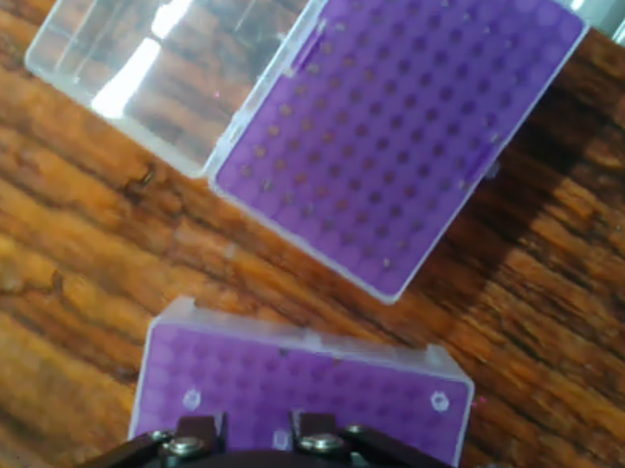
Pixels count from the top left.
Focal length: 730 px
[request] Give the 3D distance separating the point at column 347, row 285 and the point at column 160, row 87. A rough figure will do.
[reply] About 12 centimeters
[request] Looking at this photo, what's the depth of the point at column 308, row 243? A rough figure will do.
[reply] About 27 centimeters
[request] How far is the point at column 308, row 243 away from the point at column 79, row 417? A rough figure will do.
[reply] About 14 centimeters
[request] Ranking the point at column 79, row 417 and the point at column 284, row 356 by distance from the camera, which comes out farther?
[reply] The point at column 79, row 417
